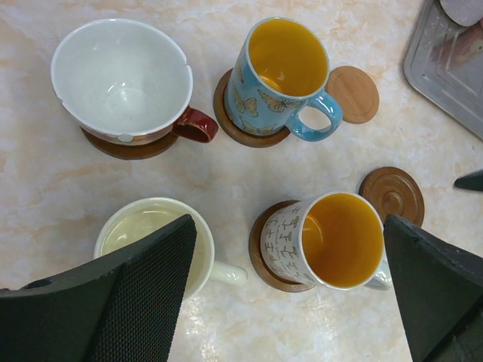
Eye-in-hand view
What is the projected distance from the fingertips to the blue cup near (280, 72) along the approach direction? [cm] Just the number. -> 24.8
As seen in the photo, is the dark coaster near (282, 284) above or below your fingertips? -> below
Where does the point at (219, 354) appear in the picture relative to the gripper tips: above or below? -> below
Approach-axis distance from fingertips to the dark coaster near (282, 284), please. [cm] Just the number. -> 7.1
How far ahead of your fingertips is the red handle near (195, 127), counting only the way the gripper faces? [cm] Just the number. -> 15.5
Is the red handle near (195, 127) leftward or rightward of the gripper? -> left
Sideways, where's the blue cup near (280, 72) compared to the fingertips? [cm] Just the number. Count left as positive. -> 1.0
